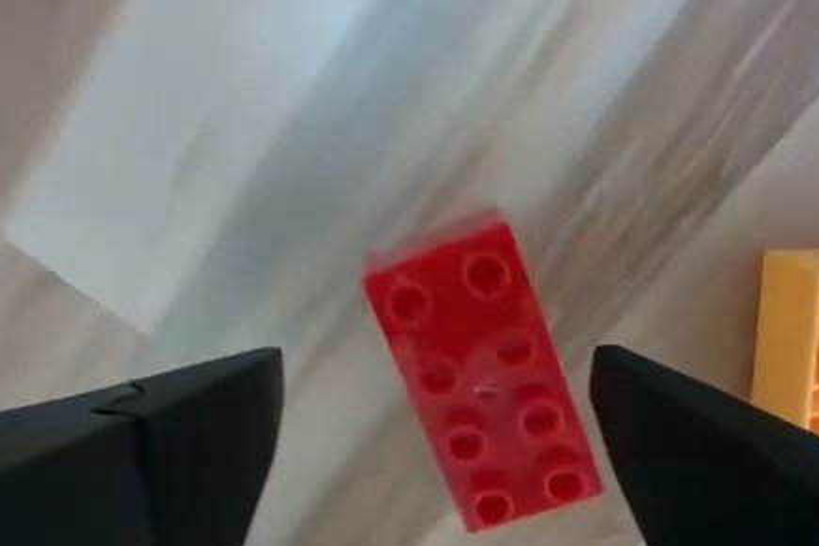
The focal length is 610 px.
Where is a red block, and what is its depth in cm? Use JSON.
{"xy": [454, 302], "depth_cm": 11.6}
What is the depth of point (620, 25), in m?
0.123
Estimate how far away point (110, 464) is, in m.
0.059
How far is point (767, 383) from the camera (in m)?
0.132
